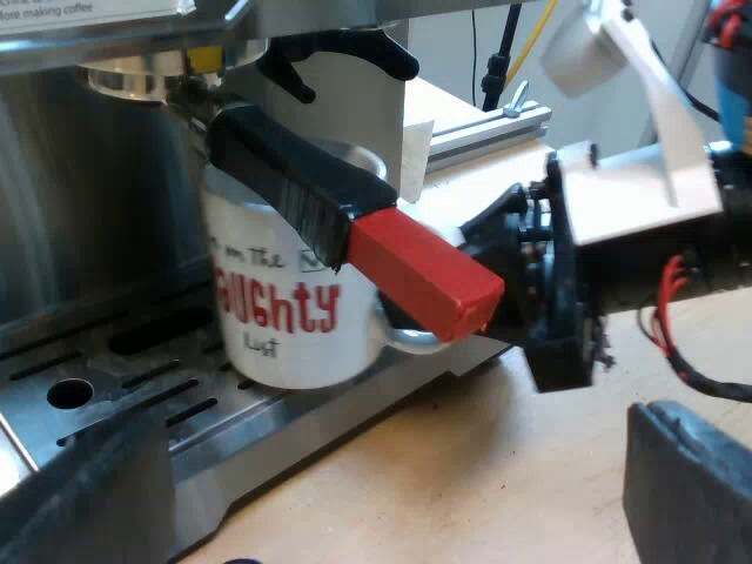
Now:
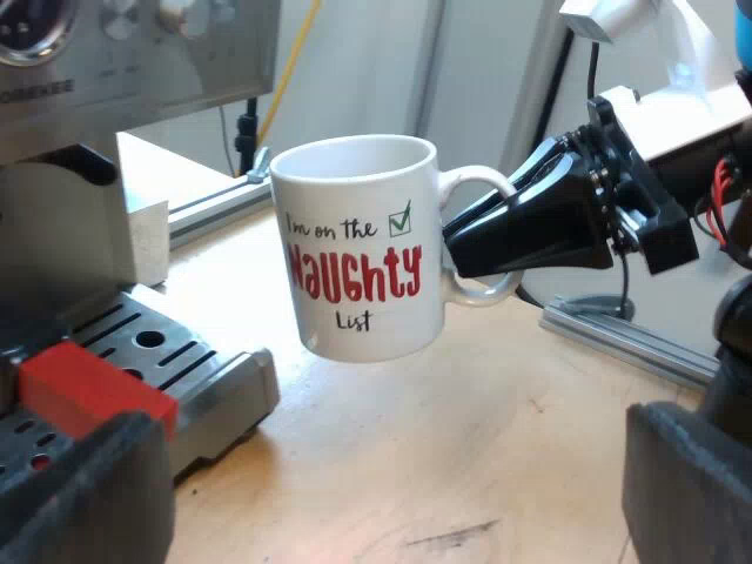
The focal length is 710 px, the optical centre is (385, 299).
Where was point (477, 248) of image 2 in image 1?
out of view
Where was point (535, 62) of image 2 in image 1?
out of view
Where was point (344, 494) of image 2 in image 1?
[587, 442]
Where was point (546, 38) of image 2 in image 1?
out of view
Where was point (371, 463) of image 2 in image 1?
[617, 417]
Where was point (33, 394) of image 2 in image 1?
[362, 251]
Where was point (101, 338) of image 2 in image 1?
hidden
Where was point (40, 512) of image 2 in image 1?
on the gripper
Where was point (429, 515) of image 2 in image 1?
hidden
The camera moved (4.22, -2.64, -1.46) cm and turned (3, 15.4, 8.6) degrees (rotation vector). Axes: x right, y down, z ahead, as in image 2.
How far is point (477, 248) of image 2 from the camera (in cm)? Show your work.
In image 1: out of view, so can't triangulate
Depth by eye ≈ 34.2 cm
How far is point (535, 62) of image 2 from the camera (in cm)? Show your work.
In image 1: out of view, so can't triangulate
Depth by eye ≈ 133.5 cm
